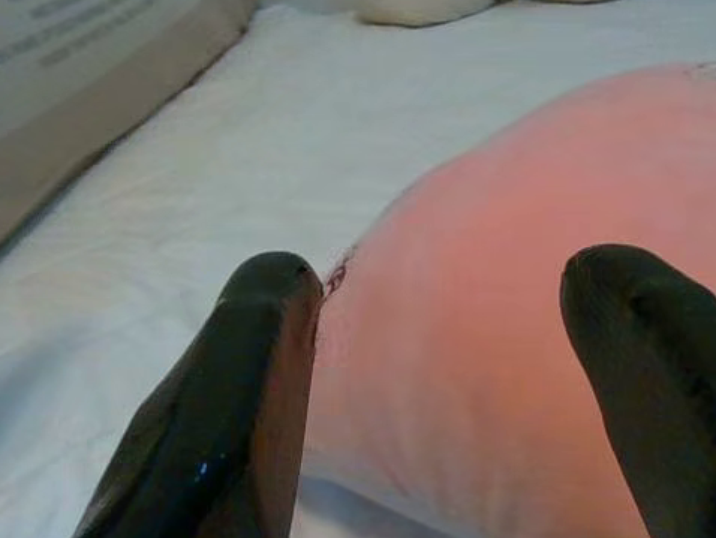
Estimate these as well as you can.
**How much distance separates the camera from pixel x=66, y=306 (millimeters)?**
449 millimeters

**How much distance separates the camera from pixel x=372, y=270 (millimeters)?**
250 millimeters

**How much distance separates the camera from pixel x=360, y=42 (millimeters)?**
894 millimeters

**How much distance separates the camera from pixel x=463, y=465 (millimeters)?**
194 millimeters

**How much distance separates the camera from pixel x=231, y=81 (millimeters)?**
826 millimeters

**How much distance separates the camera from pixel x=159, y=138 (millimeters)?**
691 millimeters

